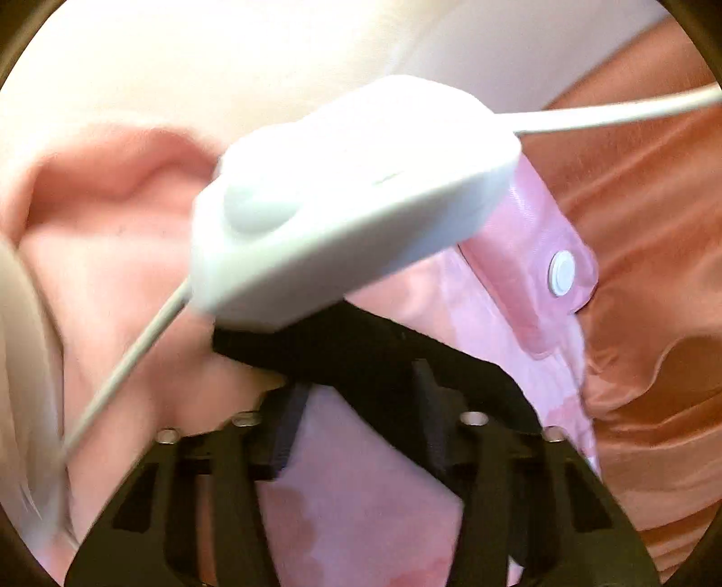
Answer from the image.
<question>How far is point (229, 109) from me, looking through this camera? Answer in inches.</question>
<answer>around 6.9 in</answer>
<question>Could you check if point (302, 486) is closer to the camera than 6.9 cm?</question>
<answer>no</answer>
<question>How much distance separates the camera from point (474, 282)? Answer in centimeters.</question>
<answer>around 24.3 cm</answer>
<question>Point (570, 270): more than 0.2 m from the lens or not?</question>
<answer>yes</answer>
